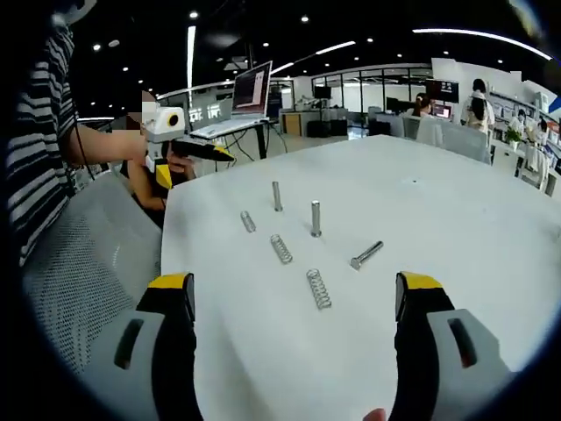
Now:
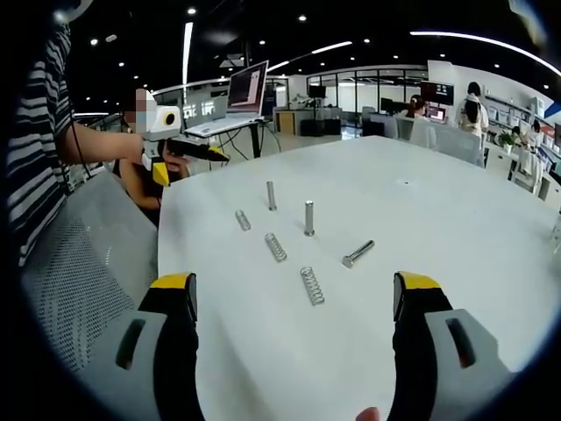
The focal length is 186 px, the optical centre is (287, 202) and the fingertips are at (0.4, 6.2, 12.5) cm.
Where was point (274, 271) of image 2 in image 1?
[280, 273]
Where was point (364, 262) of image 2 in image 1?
[372, 264]
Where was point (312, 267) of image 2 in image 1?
[319, 270]
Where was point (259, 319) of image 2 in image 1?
[263, 323]
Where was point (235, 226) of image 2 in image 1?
[240, 228]
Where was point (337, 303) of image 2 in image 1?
[344, 307]
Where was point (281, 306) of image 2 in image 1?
[287, 310]
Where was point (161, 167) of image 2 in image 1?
[164, 169]
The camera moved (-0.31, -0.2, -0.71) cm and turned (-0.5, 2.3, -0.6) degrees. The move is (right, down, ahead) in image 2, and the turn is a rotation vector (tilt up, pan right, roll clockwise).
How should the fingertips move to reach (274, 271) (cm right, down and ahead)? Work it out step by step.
In image 1: (280, 273)
Lens distortion: small
With the camera's turn undone = (280, 273) rotated by (0.5, -2.3, 0.6) degrees = (272, 271)
Disparity in x = 272 - 274 = -2 px, too small to triangulate
Depth by eye ≈ 24.9 cm
Right of the camera ≈ -1.8 cm
Down from the camera ≈ 9.7 cm
From the fingertips = (right, down, depth) - fingertips = (-1.8, 9.7, 24.9) - (0.4, 6.2, 12.5) = (-2.2, 3.5, 12.4) cm
If I closed now, would that point be between the fingertips? no
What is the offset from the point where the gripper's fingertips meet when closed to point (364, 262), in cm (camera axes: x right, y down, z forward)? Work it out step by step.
In image 1: (372, 264)
Lens distortion: too large to triangulate
Depth by eye ≈ 24.9 cm
Right of the camera ≈ 11.4 cm
Down from the camera ≈ 8.9 cm
From the fingertips = (right, down, depth) - fingertips = (11.4, 8.9, 24.9) - (0.4, 6.2, 12.5) = (11.0, 2.7, 12.4) cm
If I closed now, would that point be between the fingertips? no
